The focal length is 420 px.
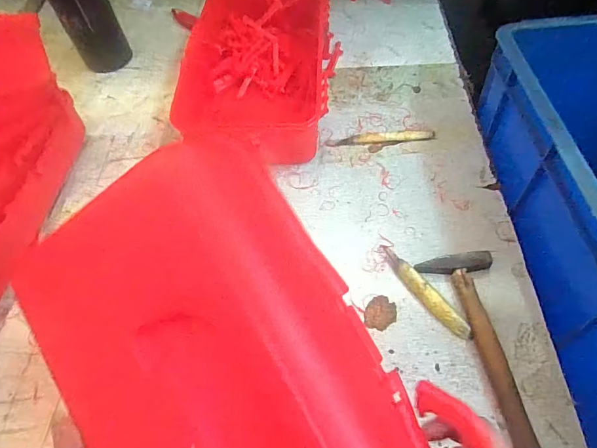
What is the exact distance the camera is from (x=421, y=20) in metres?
0.774

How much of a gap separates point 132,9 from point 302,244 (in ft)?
2.506

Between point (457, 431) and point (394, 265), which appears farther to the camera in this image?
point (394, 265)

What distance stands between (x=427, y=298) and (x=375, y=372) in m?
0.219

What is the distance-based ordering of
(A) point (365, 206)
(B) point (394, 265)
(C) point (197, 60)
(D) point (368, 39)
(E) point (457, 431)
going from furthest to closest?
(D) point (368, 39) → (C) point (197, 60) → (A) point (365, 206) → (B) point (394, 265) → (E) point (457, 431)

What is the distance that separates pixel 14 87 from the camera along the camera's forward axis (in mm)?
468

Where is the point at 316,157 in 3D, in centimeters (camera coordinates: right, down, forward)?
(2.8, -9.8, 61.2)

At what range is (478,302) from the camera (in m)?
0.459

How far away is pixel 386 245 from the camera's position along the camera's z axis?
516 millimetres

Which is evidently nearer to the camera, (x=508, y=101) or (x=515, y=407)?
(x=515, y=407)

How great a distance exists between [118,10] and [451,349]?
820mm

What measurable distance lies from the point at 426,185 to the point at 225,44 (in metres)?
0.420

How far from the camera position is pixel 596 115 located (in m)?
0.940

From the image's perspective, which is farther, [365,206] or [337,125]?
[337,125]

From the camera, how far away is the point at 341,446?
23.7 cm

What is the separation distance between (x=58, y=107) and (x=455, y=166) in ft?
1.715

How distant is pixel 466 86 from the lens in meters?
0.678

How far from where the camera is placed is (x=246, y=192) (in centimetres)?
27.1

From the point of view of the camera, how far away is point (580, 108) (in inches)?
38.04

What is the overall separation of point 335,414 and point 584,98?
108.0 centimetres

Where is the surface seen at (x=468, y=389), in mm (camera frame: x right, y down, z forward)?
(175, 168, 426)

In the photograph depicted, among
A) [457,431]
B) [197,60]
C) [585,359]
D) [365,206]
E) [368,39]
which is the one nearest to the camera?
[457,431]

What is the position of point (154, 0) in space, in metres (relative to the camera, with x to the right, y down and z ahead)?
(-0.289, -0.455, 0.865)
